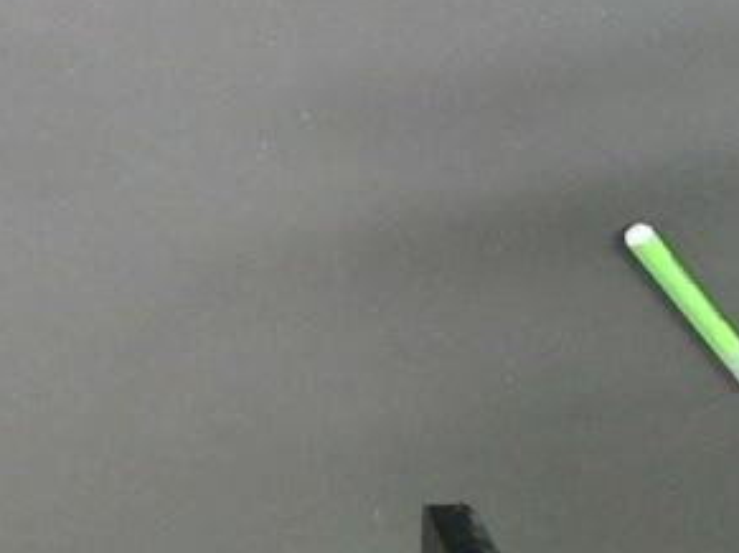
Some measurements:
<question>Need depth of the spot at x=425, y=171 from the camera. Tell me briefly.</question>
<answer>The spot at x=425, y=171 appears at a camera distance of 557 millimeters.</answer>
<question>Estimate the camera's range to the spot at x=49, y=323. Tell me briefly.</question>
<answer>In camera coordinates, the spot at x=49, y=323 has a depth of 571 millimeters.</answer>
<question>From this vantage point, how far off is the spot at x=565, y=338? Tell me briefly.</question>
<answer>In this image, the depth of the spot at x=565, y=338 is roughly 607 millimeters.</answer>
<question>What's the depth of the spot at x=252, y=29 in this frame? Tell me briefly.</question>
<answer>Looking through the camera, the spot at x=252, y=29 is about 515 millimeters away.</answer>
